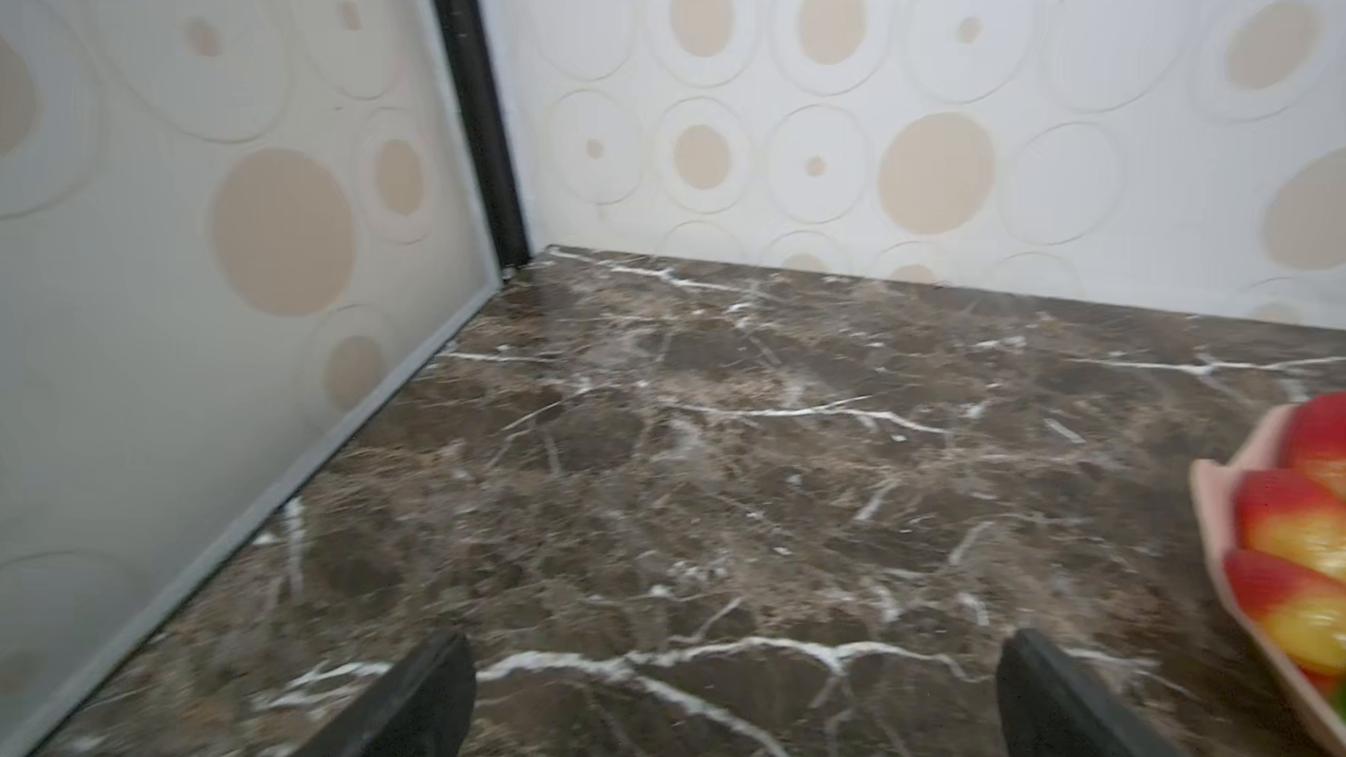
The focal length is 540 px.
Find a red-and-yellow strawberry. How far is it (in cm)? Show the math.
Location: (1319, 622)
Opposite edges: (1274, 642), (1324, 574)
Apparent size = √((1324 − 1274)² + (642 − 574)²) = 84 px
Actual size ≈ 3.1 cm
Distance = focal length × actual size / apparent size = 540 × 3.1 / 84 = 19.9 cm
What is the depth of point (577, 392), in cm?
40.0
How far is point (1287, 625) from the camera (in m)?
0.20
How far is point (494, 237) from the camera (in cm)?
58.6
